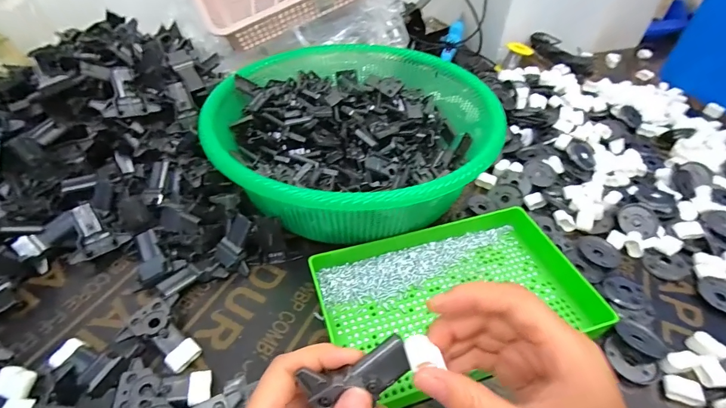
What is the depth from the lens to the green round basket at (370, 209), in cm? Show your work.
Opposite edges: (199, 138), (506, 138)
Real size parallel to the image plane ≈ 38.4 cm
Size in pixels = 506 - 199 = 307 px
Focal length ≈ 360 px
Depth = focal length · real size / size in pixels = 360 · 38.4 / 307 = 45.0 cm
